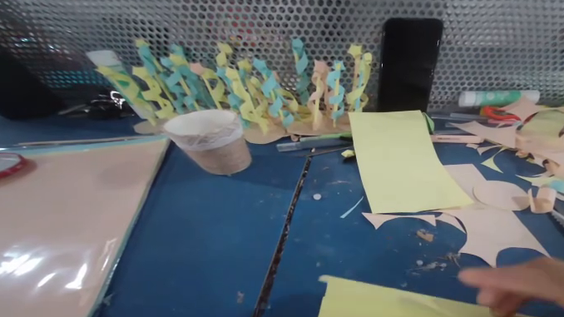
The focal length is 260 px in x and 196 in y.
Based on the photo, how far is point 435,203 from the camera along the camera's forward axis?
232 millimetres

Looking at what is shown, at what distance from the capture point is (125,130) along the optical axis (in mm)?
483

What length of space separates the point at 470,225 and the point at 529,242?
0.052 metres

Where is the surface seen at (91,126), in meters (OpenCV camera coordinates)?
(-0.269, -0.054, 0.510)

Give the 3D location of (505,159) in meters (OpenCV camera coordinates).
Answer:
(0.280, -0.005, 0.277)

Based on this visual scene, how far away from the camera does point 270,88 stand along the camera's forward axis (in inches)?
15.33

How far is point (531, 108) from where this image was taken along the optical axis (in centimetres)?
30.5

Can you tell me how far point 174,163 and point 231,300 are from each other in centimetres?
24.1

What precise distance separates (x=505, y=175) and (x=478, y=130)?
10.8cm

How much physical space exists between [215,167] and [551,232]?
355mm

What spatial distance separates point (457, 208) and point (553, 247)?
0.302 ft

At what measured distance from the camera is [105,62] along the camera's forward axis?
444 millimetres

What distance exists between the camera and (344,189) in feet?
0.917

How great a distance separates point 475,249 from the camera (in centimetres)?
17.7

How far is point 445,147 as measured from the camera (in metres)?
0.323

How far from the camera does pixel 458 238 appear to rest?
7.49 inches

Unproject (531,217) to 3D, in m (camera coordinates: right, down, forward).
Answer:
(0.240, 0.071, 0.193)

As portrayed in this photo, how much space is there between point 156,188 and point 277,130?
17.9 cm
